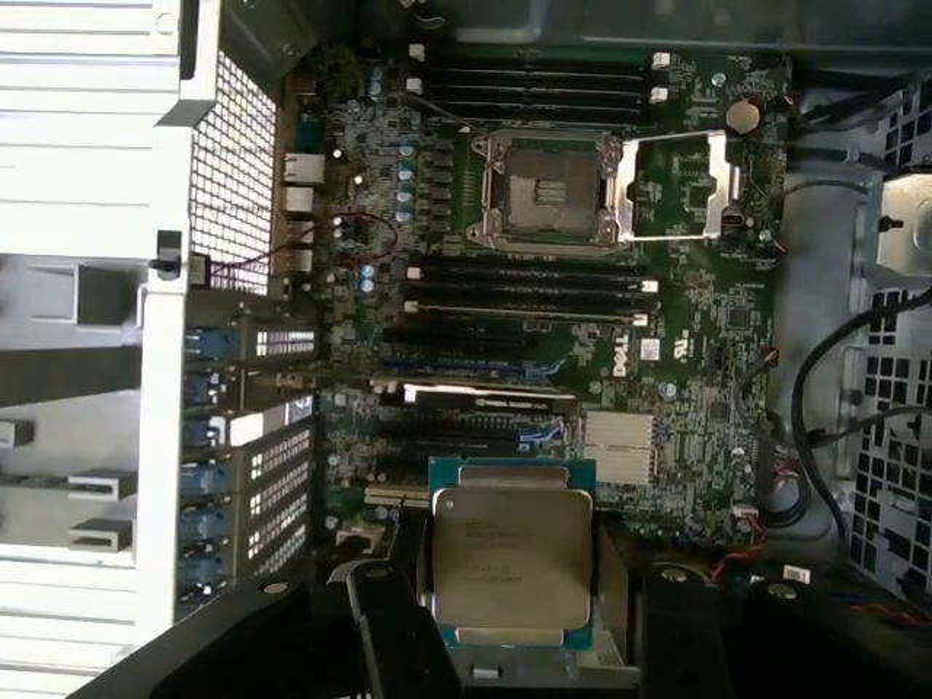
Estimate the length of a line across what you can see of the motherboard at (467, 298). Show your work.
Real size ≈ 29.8 cm
Endpoints: (301, 297), (772, 301)
Size in the image = √((772 − 301)² + (301 − 297)²) = 471 px
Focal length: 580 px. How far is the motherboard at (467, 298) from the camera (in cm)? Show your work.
Depth = focal length × real size / size in the image = 580 × 29.8 / 471 = 36.7 cm
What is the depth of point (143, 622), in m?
0.23
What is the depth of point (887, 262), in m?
0.28
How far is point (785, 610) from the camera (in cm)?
10.2
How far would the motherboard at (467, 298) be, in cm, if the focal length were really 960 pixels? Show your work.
Depth = focal length × real size / size in the image = 960 × 29.8 / 471 = 60.7 cm
